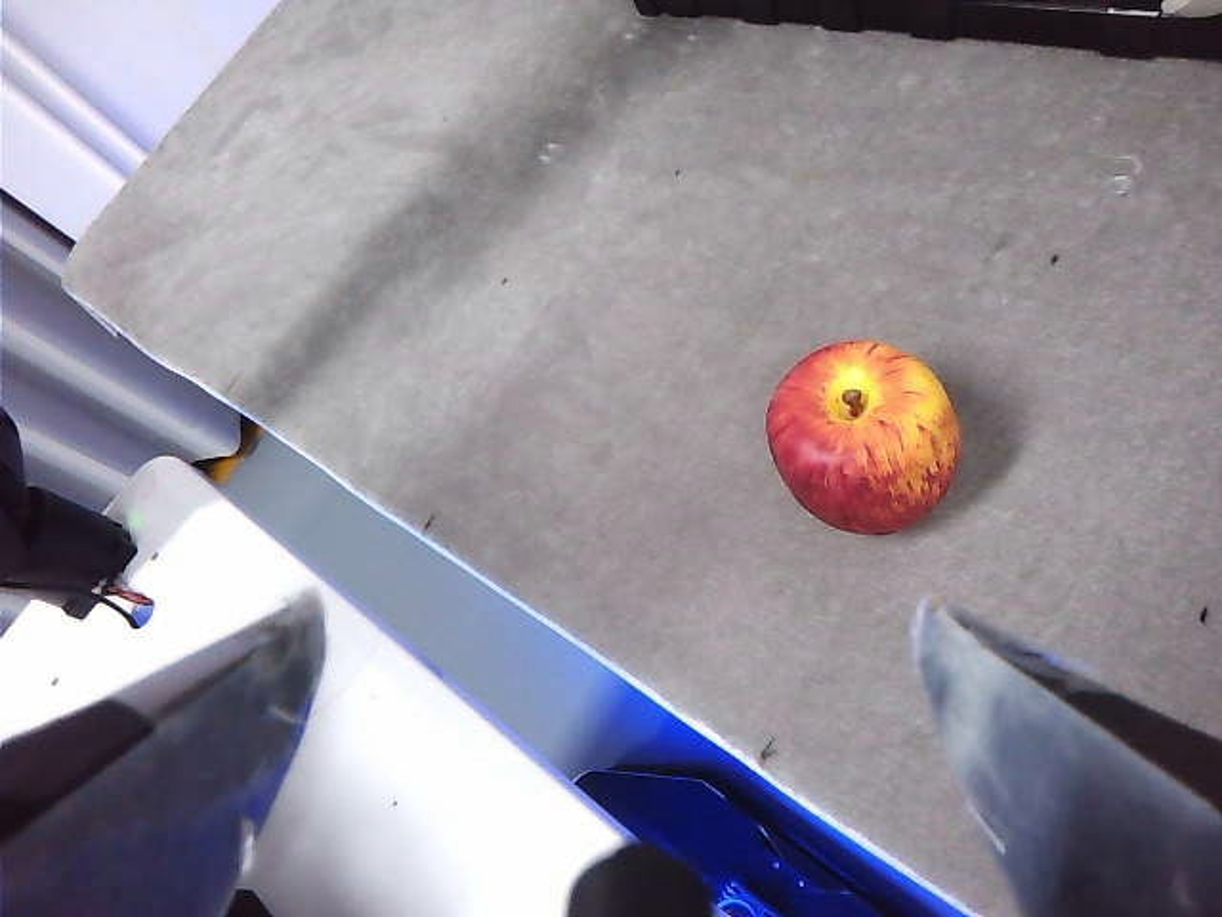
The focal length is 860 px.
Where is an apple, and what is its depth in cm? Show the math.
Position in the image: (863, 425)
Endpoints: (821, 350), (908, 525)
Apparent span = sqrt((908 - 821)^2 + (525 - 350)^2) = 195 px
Actual span ≈ 7.5 cm
Distance from the camera = focal length * actual span / apparent span = 860 * 7.5 / 195 = 33.1 cm
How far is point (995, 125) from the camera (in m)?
0.426
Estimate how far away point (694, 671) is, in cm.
36.6
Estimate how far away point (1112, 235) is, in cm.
37.5
